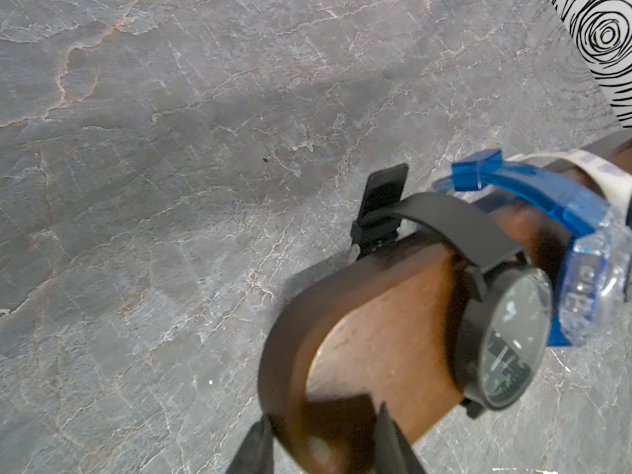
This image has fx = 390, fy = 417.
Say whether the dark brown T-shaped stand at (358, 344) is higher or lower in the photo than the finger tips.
higher

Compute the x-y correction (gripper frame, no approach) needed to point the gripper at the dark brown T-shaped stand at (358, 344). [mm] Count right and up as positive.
(8, 21)

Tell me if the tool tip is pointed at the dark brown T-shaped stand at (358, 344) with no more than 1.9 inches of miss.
yes

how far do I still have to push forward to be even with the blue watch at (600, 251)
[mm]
40

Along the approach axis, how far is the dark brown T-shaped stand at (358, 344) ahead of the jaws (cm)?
0.7

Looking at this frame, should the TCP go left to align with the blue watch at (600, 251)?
no

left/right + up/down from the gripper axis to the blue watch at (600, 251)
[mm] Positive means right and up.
(85, 25)

